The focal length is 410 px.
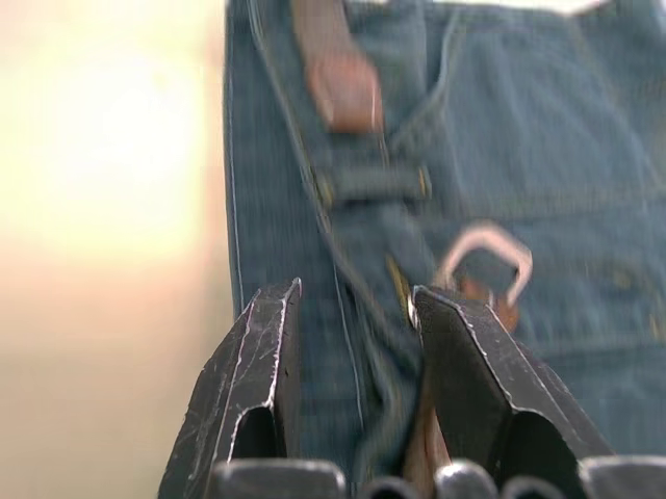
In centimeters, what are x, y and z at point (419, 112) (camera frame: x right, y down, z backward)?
(4.3, -6.6, -20.1)

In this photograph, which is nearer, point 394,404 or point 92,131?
point 394,404

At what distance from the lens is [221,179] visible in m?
0.160

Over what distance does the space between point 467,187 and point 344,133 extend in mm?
65

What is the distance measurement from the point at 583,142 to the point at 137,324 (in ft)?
0.820

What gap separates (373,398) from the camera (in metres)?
0.126

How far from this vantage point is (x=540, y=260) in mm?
192

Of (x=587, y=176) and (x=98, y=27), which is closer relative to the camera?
(x=98, y=27)

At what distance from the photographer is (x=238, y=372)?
6.4 centimetres

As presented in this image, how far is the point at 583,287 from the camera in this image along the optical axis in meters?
0.191

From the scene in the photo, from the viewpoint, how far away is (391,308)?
13.9 centimetres

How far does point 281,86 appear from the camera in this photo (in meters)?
0.180

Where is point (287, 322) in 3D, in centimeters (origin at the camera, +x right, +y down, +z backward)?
(-0.8, 1.4, -7.5)

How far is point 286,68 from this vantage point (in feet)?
0.600

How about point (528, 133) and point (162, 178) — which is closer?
point (162, 178)

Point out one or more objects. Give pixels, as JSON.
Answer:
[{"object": "buckle", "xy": [484, 259]}]

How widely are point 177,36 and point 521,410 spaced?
0.195 meters

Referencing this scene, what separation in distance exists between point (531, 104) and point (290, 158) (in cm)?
15.5
